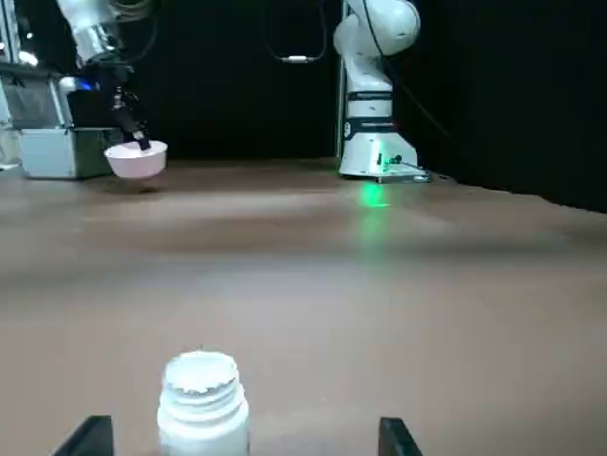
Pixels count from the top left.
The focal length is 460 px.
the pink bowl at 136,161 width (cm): 7.0
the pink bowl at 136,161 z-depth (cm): 84.8
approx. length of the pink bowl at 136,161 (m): 0.106
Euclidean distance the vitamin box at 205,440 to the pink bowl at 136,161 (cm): 78.1
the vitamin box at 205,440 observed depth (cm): 15.2
